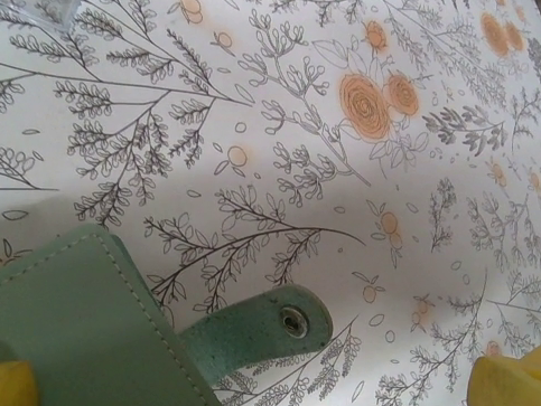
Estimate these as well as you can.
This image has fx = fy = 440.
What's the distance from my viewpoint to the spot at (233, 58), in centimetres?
roughly 19.4 centimetres
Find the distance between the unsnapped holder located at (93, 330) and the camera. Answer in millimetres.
roughly 101 millimetres
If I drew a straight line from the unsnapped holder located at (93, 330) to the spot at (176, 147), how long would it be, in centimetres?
roughly 8.1 centimetres
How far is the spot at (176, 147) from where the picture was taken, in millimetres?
roughly 164 millimetres
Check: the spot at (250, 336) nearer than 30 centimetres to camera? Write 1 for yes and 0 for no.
1
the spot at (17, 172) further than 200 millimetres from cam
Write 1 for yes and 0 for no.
0
